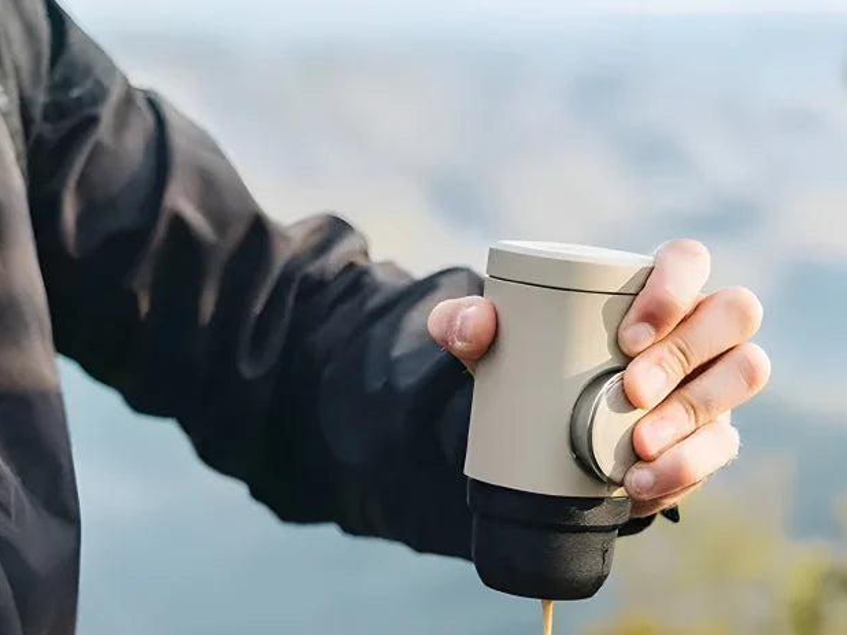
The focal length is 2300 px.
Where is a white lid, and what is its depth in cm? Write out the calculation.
Position in the image: (569, 266)
Edge pixels: (489, 259), (648, 273)
Size in the image = sqrt((648 - 489)**2 + (273 - 259)**2) = 160 px
Real size ~ 6.6 cm
Depth = focal length * real size / size in the image = 2300 * 6.6 / 160 = 94.9 cm
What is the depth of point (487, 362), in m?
0.99
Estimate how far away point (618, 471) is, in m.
0.98
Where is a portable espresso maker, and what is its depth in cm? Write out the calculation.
Position in the image: (553, 418)
Edge pixels: (539, 597), (566, 246)
Size in the image = sqrt((566 - 539)**2 + (597 - 246)**2) = 352 px
Real size ~ 14.8 cm
Depth = focal length * real size / size in the image = 2300 * 14.8 / 352 = 96.7 cm
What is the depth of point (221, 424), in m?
1.28
